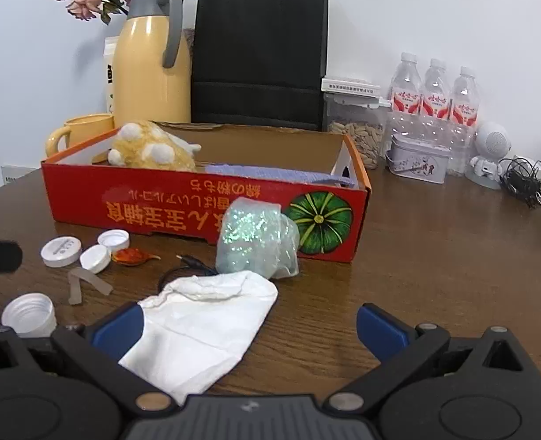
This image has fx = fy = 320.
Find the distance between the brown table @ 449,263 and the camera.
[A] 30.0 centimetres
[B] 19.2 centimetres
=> [A]
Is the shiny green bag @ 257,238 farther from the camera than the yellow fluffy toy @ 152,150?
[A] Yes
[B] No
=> [B]
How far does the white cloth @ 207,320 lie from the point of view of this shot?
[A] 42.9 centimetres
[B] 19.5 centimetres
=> [B]
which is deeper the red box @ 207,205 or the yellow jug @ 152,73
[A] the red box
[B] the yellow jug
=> [B]
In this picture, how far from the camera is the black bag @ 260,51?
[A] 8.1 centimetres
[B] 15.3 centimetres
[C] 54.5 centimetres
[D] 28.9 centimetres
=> [C]
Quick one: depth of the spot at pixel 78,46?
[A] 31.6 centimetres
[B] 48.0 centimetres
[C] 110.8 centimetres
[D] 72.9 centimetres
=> [D]
